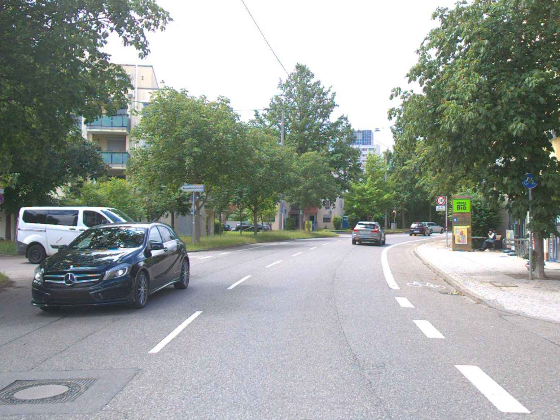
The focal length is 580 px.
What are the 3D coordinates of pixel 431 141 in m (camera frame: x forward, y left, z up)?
(17.19, -4.52, 1.96)

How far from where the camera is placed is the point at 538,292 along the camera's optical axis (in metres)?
14.4

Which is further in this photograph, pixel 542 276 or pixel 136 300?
pixel 542 276

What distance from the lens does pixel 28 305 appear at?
11.6 m

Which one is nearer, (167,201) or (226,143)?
(226,143)

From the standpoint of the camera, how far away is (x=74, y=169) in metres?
28.6

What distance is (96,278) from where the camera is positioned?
9.63m

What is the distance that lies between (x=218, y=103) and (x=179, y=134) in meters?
6.06

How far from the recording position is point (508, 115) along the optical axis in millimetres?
15135

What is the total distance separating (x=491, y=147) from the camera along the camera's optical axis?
1901 centimetres

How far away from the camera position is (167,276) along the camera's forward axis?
11.3 metres

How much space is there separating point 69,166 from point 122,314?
20169 mm

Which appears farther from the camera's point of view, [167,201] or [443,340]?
[167,201]

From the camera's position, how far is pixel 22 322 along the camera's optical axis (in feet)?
30.9

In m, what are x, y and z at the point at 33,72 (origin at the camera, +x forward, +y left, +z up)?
(13.32, 5.53, 2.95)

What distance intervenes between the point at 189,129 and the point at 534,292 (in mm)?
23346

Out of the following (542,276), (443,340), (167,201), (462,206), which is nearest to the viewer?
(443,340)

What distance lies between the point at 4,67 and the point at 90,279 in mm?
6247

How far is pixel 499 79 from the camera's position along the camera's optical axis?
609 inches

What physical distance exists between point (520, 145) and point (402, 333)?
36.8 ft

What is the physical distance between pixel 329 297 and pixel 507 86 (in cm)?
777

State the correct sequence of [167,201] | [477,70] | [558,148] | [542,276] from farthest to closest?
[167,201], [558,148], [542,276], [477,70]

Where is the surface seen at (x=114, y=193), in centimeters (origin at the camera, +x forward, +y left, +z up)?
(3853, 1078, 103)
